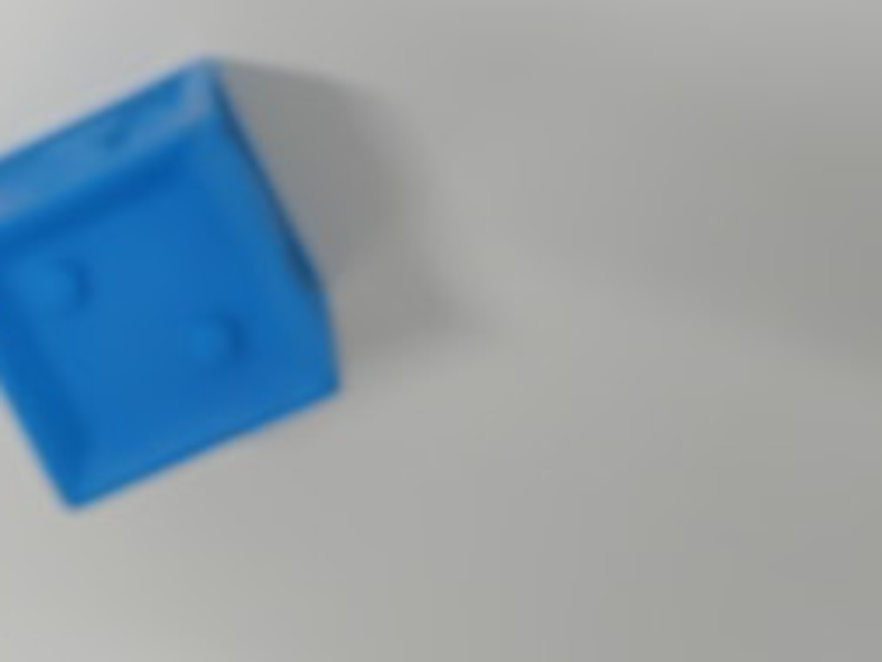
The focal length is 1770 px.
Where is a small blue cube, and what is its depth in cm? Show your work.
Pixel: (127, 278)
Edge pixels: (60, 135), (207, 446)
Size in the image = √((207 - 60)² + (446 - 135)²) = 344 px
True size ≈ 6.2 cm
Depth = focal length × true size / size in the image = 1770 × 6.2 / 344 = 31.9 cm
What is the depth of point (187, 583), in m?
0.364
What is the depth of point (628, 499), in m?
0.357
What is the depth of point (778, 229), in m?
0.342
